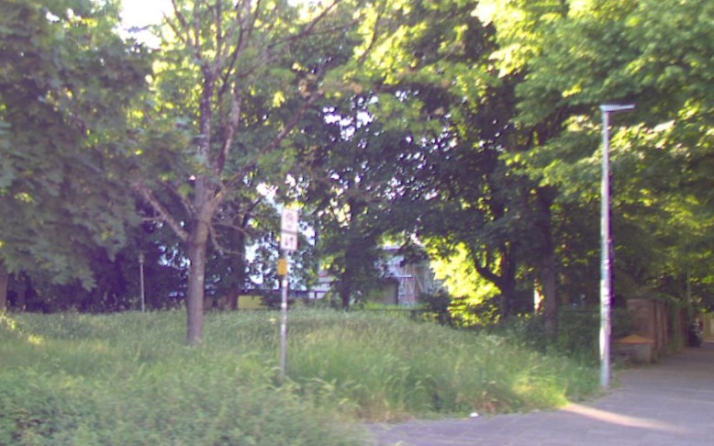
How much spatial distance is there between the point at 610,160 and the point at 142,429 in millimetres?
13836

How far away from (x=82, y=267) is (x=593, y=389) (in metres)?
9.03

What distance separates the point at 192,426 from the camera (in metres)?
6.42

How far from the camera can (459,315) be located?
30361mm

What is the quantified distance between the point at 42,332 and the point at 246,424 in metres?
18.7

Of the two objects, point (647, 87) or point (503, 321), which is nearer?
point (647, 87)

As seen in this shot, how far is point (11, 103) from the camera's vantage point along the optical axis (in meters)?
8.46

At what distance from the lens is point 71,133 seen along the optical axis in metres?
8.60

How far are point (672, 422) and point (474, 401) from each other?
233 cm

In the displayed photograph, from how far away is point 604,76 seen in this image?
17.5 m

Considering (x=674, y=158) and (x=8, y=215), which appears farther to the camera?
(x=674, y=158)

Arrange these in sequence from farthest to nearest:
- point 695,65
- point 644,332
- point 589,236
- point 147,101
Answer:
point 589,236
point 644,332
point 695,65
point 147,101

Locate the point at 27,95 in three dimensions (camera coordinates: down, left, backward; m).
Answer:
(-1.23, 3.18, -8.57)

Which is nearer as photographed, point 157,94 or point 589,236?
point 157,94

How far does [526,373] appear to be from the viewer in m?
14.0

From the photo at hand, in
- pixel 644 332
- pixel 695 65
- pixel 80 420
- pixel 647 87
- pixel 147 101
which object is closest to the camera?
pixel 80 420

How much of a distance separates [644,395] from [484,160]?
1572 cm

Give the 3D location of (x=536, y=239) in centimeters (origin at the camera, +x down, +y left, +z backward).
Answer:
(47, -452, -2567)

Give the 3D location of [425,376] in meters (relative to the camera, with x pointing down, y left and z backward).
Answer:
(2.03, -0.88, -12.84)

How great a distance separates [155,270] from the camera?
33360mm

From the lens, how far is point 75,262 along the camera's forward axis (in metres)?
9.00

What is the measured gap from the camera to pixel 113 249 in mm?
9186

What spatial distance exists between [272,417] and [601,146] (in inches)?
604
